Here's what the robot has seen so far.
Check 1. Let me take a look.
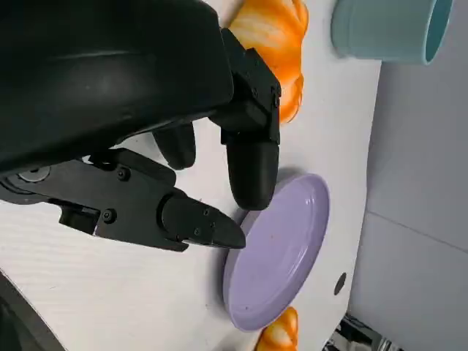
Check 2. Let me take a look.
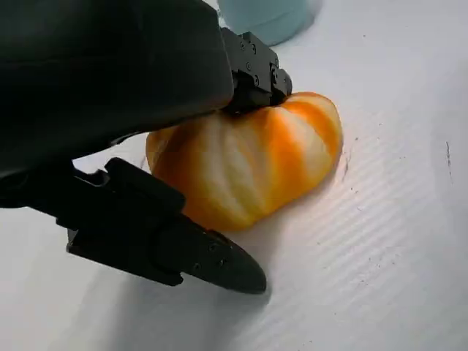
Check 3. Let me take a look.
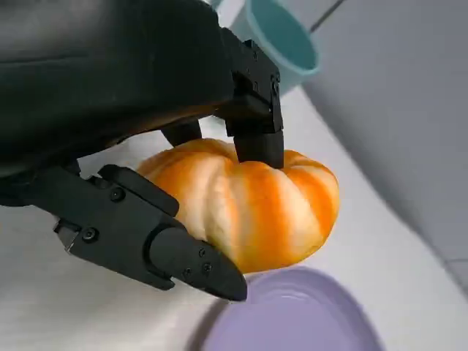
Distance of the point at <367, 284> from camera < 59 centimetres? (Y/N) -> Y
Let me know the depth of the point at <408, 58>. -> 32.7 centimetres
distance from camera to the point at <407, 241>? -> 38.6 centimetres
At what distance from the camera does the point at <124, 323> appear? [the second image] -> 14.3 centimetres
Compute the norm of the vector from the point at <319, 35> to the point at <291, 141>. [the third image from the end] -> 11.2 centimetres
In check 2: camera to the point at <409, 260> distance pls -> 10.9 centimetres
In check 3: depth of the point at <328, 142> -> 37.9 centimetres
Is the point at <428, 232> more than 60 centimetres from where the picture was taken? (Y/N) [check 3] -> N
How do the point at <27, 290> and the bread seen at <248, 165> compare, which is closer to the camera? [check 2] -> the bread seen at <248, 165>
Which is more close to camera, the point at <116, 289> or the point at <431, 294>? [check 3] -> the point at <116, 289>
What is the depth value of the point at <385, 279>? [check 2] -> 10.9 centimetres
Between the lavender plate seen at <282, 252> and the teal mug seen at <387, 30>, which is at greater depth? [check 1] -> the lavender plate
